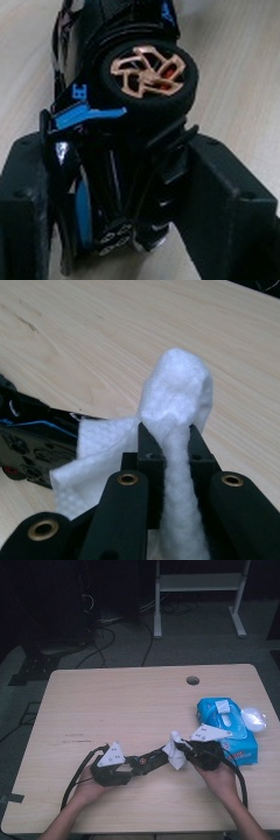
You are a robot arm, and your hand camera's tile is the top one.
### So how far away from us is the copper-spoked wheel located at (147, 74) in this picture? [inches]
Depth: 3.0 inches.

### Tell me which of the spot at (186, 201) and the spot at (6, 115) sits nearer to the lens.
The spot at (186, 201) is the nearer one.

### Can you tell how far the spot at (201, 121) is from the camera? [inches]
I'd estimate 6.8 inches.

### When you look at this photo, can you tell me which of the two, the spot at (204, 123) or the spot at (51, 198), is positioned farther away from the camera that took it?
The spot at (204, 123) is more distant.

### Given 2 inches, is the spot at (273, 247) nearer the camera than that? Answer yes or no.
No

### How far into the scene is the spot at (87, 213), counting from the camera? [inches]
3.5 inches from the camera.

